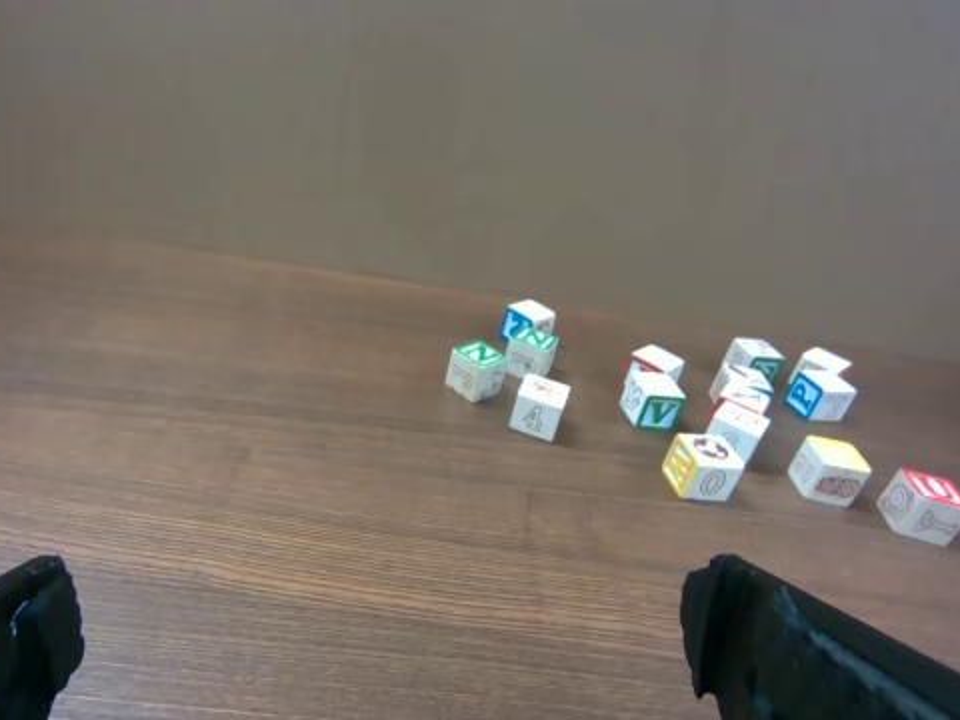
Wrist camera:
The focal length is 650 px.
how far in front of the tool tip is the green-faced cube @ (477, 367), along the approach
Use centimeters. 32.6 centimeters.
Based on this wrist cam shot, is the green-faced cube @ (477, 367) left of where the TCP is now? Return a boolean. False
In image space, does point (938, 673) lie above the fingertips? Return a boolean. False.
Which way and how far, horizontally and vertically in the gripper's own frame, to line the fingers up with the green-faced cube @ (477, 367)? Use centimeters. 5.9 centimeters right; 12.7 centimeters down.
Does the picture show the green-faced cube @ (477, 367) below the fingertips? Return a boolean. False.
